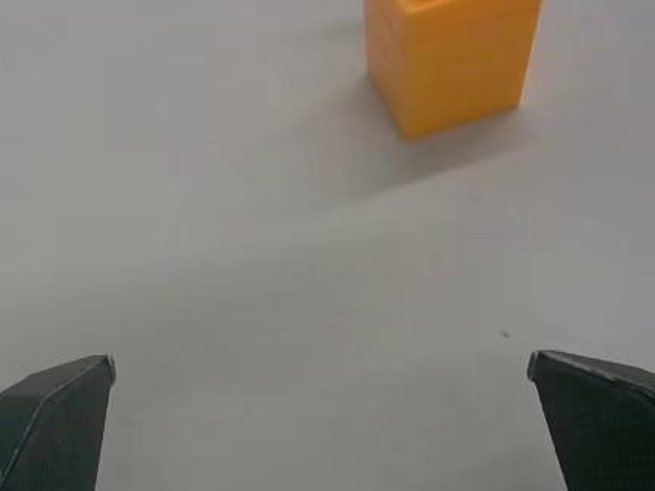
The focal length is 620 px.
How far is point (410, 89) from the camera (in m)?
0.141
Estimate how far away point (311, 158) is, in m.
0.154
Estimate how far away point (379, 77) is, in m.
0.155
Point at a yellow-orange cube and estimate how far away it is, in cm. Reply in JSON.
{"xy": [455, 33], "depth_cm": 13.0}
